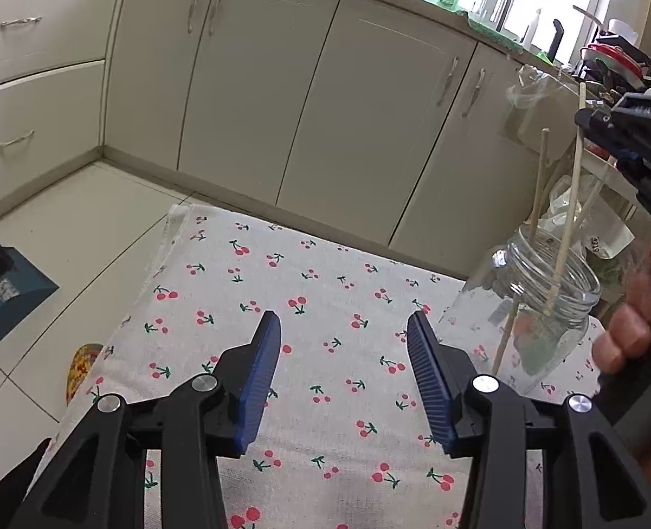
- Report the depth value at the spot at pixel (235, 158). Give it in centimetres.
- It's roughly 97.7 centimetres from the lens.
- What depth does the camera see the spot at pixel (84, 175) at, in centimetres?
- I'd estimate 95.8 centimetres.
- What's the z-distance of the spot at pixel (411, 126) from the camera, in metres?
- Roughly 0.821 metres.
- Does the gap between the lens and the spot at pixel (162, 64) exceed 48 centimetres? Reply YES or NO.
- YES
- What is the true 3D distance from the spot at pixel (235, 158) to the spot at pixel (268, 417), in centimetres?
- 94.2 centimetres
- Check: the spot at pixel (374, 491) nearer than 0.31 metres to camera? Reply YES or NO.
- YES
